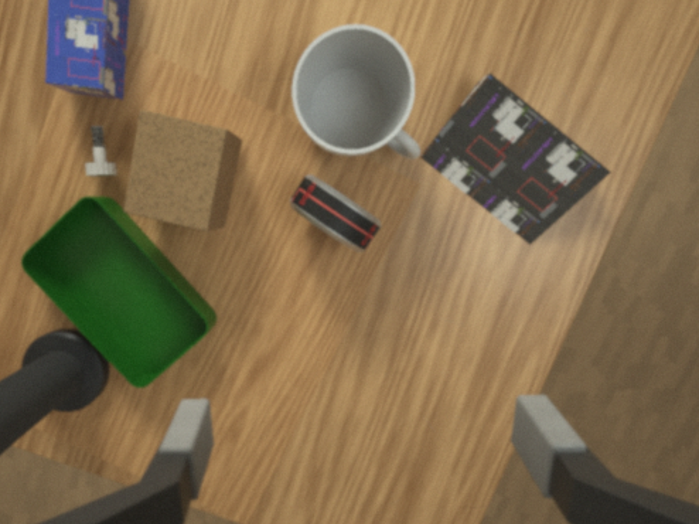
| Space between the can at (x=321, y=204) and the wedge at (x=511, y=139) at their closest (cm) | 7.6 |
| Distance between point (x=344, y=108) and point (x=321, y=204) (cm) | 12.3 |
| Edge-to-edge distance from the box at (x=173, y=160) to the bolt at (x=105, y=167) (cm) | 3.8 |
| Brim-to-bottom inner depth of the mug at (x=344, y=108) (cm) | 8.8 |
